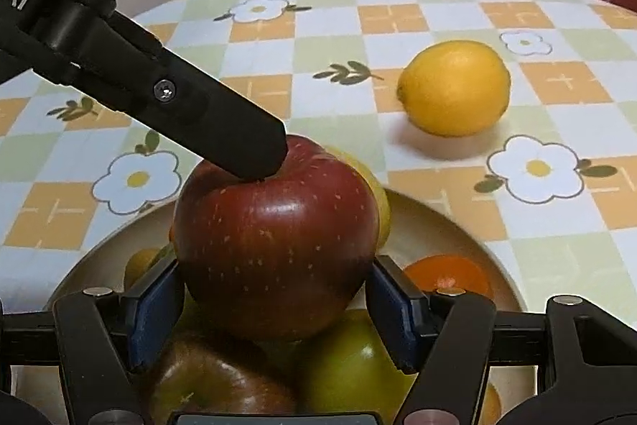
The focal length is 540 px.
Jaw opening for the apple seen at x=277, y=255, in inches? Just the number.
2.0
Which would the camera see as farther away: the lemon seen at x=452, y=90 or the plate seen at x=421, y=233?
lemon
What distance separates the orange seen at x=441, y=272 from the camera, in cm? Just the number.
18.7
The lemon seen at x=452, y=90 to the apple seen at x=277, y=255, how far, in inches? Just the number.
7.5
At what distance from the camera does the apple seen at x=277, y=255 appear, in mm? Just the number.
117
